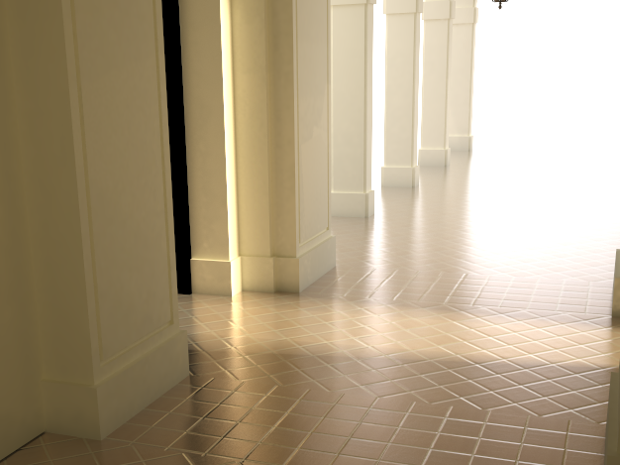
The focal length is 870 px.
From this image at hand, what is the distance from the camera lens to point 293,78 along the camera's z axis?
33.1ft

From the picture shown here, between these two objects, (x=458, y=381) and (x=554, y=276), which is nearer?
(x=458, y=381)

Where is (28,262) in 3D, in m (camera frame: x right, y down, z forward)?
(-2.06, 0.21, 6.22)

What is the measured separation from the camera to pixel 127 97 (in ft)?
21.7

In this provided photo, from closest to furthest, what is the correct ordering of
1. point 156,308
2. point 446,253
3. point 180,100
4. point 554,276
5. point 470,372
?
point 156,308 < point 470,372 < point 180,100 < point 554,276 < point 446,253

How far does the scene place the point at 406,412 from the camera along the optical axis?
6.82 metres

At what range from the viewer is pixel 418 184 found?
19439 millimetres

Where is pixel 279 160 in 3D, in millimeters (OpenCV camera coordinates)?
(-361, -840, 10319)

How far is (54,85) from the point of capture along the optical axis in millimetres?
5921

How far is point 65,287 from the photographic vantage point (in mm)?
6208

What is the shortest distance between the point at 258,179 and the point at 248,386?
3509 millimetres

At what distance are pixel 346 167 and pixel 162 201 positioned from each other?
854 cm

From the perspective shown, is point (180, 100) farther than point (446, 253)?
No

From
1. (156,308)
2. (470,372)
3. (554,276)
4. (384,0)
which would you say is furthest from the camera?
(384,0)

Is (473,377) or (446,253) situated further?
(446,253)

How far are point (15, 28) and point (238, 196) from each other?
477 cm

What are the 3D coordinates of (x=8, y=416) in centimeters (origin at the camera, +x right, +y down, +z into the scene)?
(-217, 132, 604)

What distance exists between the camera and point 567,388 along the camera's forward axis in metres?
7.34

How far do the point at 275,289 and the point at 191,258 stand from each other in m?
1.09

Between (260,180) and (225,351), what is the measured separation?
267cm

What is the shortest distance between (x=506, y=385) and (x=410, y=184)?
39.1 feet

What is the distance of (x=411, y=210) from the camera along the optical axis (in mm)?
16156

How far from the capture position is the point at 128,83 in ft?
21.7
